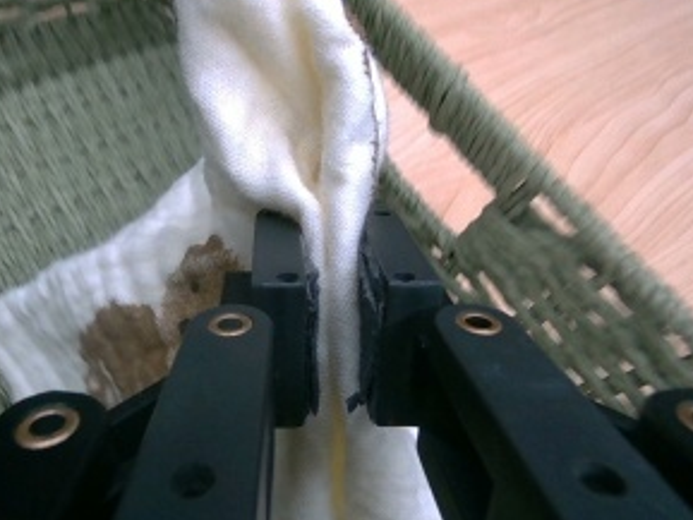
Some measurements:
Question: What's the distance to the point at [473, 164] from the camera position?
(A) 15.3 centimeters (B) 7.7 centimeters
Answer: (A) 15.3 centimeters

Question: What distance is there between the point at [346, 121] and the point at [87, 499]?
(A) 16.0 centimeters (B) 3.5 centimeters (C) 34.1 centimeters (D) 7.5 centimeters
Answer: (D) 7.5 centimeters

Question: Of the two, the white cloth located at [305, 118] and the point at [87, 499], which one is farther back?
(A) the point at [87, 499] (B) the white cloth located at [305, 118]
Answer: (B) the white cloth located at [305, 118]

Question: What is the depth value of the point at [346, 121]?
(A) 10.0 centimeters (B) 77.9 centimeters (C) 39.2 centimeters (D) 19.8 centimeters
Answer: (A) 10.0 centimeters

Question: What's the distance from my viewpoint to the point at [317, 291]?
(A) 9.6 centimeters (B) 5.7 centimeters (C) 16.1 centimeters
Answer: (A) 9.6 centimeters

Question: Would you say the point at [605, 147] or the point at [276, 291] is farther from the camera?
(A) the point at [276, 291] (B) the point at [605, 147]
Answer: (B) the point at [605, 147]

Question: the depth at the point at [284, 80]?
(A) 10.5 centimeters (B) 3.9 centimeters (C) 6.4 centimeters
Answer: (A) 10.5 centimeters

